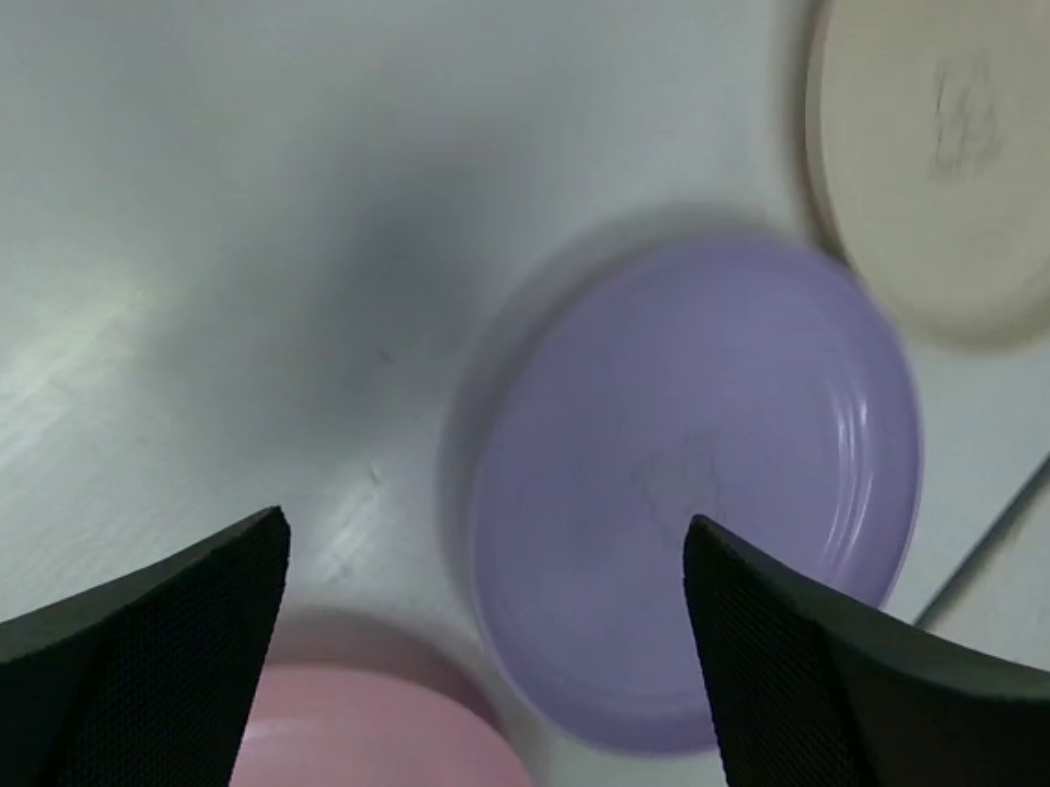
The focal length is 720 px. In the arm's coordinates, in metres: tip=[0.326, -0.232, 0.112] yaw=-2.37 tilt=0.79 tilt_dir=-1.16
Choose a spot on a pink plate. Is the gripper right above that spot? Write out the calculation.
Pink plate: pixel (368, 776)
Spot straight below the gripper: (395, 448)
Error right in the picture ≈ -0.012 m
Error up in the picture ≈ -0.120 m
Picture right, in the arm's axes = (cos(yaw), sin(yaw)) = (cos(-2.37), sin(-2.37)) = (-0.717, -0.697)
Picture up, in the arm's axes = (-sin(yaw), cos(yaw)) = (0.697, -0.717)
Move = error right × picture right + error up × picture up = -0.012 × (-0.717, -0.697) + (-0.120) × (0.697, -0.717) = (-0.075, 0.094) m
Target = tip + move = (0.326, -0.232) + (-0.075, 0.094) = (0.251, -0.138) m
Distance to move = √((-0.075)² + 0.094²) = 0.120 m
Lined up (within 0.02 m)? 0.120 ≥ 0.02, so no
